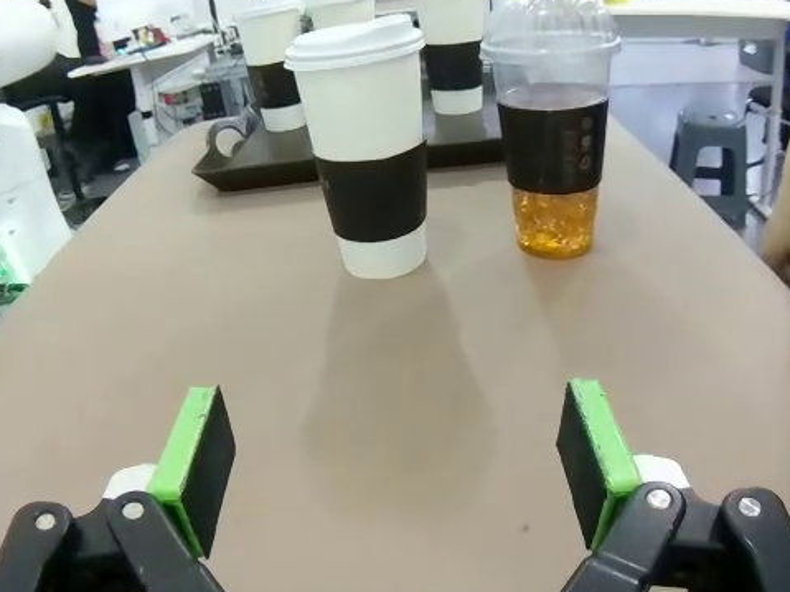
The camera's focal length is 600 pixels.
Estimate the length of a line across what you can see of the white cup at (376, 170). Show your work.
True size ≈ 17.0 cm
Edge pixels: (349, 25), (396, 275)
Apparent size = √((396 − 349)² + (275 − 25)²) = 254 px
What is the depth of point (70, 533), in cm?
8.2
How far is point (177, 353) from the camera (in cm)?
35.7
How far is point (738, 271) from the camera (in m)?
0.364
